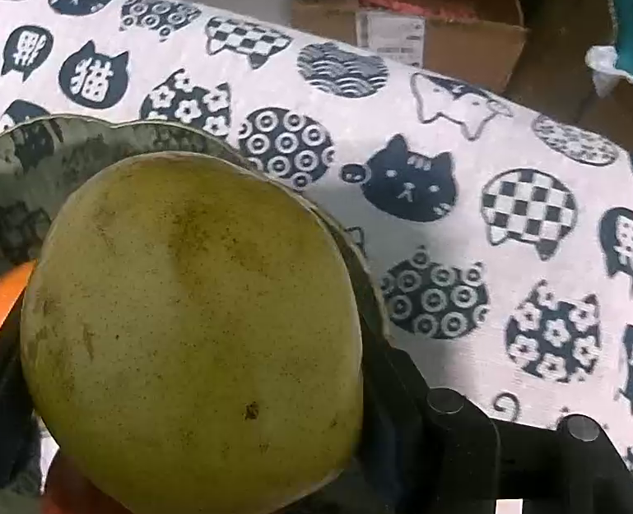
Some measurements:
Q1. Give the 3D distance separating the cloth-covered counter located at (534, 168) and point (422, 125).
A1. around 0.051 metres

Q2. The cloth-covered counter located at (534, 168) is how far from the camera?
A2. around 0.194 metres

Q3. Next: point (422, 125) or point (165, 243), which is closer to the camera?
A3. point (165, 243)

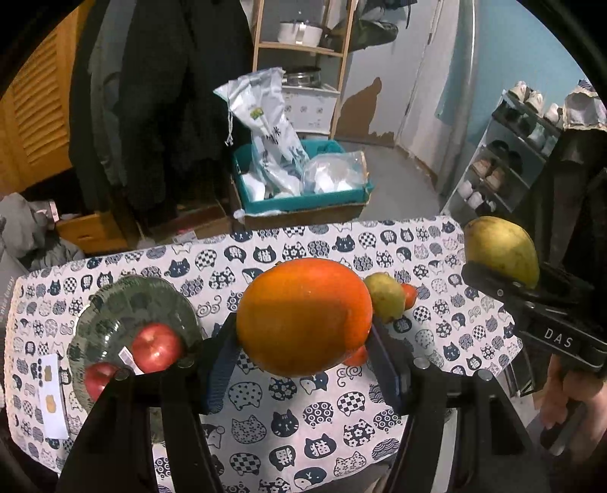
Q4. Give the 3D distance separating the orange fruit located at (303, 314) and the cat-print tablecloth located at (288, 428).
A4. around 0.232 metres

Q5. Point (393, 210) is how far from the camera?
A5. around 1.174 metres

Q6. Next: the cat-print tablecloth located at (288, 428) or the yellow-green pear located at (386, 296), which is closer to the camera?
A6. the cat-print tablecloth

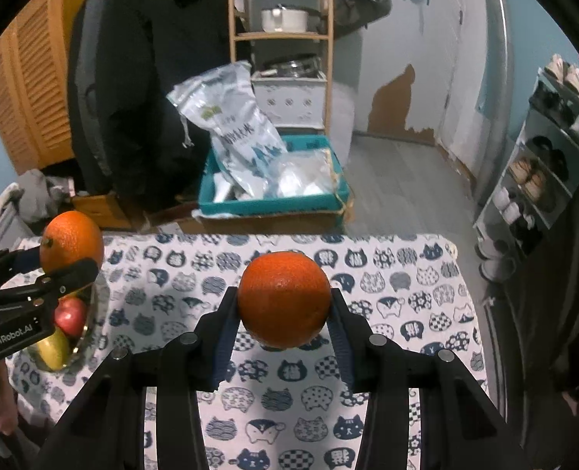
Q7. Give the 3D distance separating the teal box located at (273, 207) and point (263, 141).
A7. around 0.205 metres

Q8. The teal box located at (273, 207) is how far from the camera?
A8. around 0.528 metres

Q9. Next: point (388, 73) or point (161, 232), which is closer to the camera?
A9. point (161, 232)

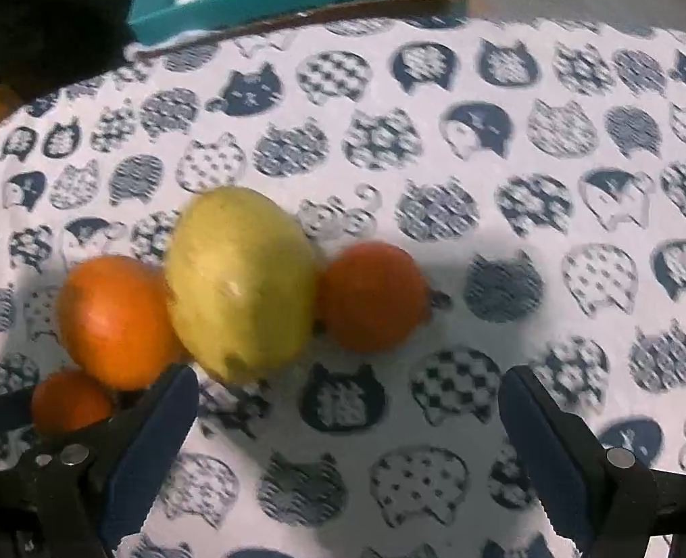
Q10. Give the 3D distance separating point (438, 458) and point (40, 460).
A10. around 0.149 metres

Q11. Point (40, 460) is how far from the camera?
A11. around 0.066 metres

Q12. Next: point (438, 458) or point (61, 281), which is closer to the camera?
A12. point (438, 458)

